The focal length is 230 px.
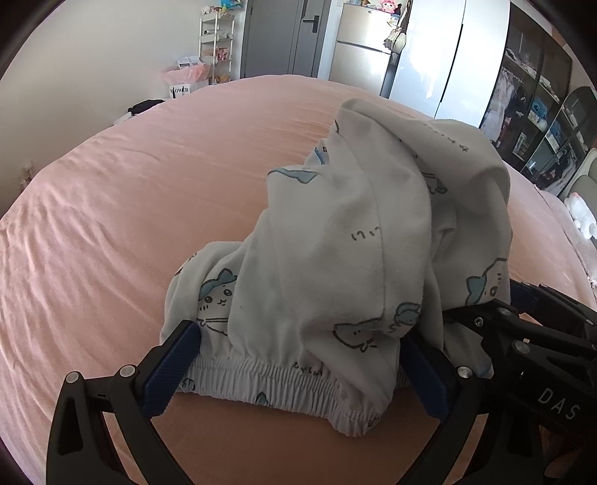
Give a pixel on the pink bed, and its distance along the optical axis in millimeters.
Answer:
[131, 194], 171 millimeters

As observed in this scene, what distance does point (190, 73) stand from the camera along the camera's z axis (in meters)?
1.187

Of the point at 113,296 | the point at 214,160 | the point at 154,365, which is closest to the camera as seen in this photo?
the point at 154,365

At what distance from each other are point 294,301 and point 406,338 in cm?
5.5

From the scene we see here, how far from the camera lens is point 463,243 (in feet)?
0.291

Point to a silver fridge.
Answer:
(362,49)

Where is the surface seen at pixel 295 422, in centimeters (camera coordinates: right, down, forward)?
(0.0, 7.9, 8.9)

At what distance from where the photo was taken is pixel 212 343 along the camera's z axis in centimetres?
9.9

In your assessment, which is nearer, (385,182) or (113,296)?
(385,182)

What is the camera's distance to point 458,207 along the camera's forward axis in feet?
0.292

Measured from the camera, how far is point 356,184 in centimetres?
9.3

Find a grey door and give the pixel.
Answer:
(284, 37)

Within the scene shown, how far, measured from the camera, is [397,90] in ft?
4.242

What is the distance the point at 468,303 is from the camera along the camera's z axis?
85mm

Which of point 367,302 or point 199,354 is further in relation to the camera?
point 199,354

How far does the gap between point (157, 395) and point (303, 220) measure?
0.090m

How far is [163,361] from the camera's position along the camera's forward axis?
7.2 centimetres

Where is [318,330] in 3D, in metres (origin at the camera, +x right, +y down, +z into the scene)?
(0.008, 0.028, 0.083)

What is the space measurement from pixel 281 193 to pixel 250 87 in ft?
2.007

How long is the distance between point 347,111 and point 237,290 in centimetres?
10.5

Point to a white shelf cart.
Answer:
(216, 45)
